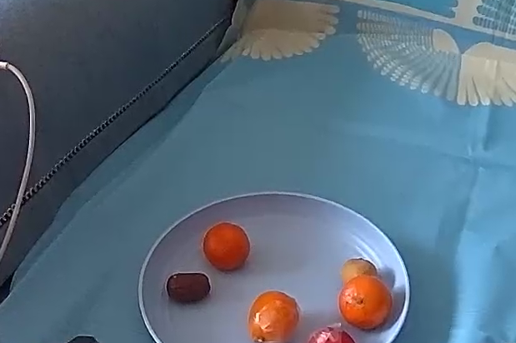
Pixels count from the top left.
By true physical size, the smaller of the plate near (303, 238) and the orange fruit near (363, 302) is the orange fruit.
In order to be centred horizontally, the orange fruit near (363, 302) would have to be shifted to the left.
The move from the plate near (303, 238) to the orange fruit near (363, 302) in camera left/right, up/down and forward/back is 4.1 cm right, 4.0 cm down and 7.7 cm back.
